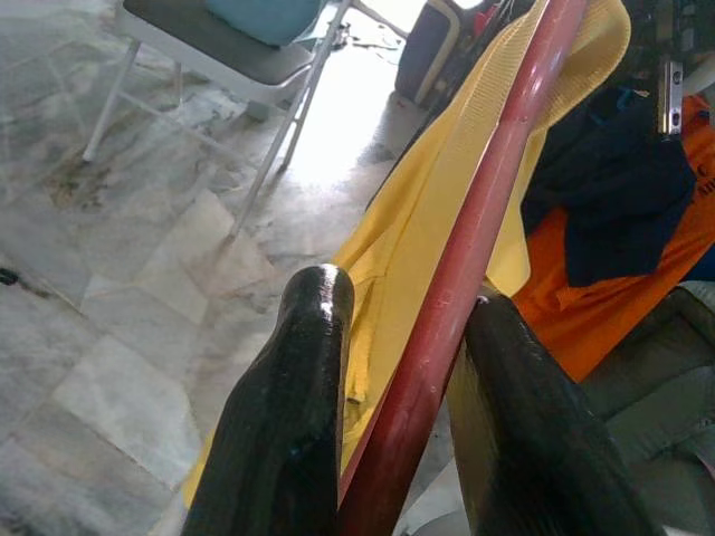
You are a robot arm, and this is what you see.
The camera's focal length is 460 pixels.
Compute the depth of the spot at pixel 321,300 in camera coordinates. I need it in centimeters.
7.5
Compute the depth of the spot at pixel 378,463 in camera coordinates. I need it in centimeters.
7.0
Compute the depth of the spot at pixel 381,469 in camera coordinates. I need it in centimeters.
7.0
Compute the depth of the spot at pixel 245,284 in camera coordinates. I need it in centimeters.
106.6
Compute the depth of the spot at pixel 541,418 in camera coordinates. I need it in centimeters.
5.9
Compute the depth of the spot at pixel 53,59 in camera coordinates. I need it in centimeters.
119.6
